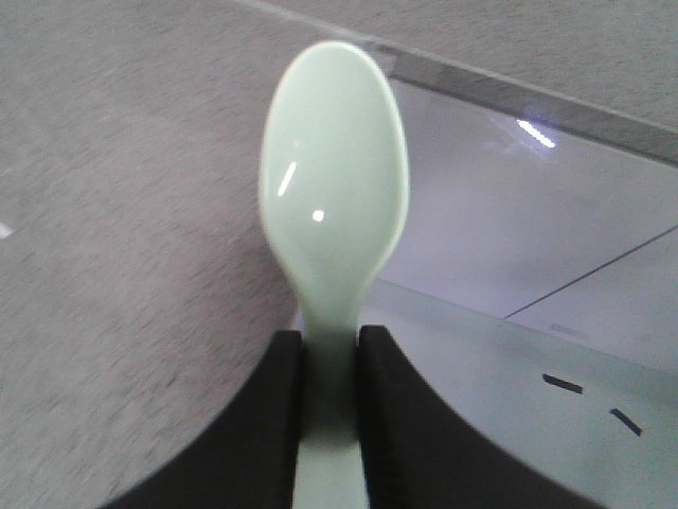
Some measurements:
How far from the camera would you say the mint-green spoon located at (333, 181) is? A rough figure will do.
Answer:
roughly 12 centimeters
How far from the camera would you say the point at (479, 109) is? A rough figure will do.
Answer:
roughly 47 centimeters
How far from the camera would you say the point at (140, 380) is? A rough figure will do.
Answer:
roughly 36 centimeters
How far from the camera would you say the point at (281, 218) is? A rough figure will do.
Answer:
roughly 12 centimeters
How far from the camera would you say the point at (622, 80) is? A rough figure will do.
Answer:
roughly 52 centimeters
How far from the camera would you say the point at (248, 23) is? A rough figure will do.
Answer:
roughly 50 centimeters
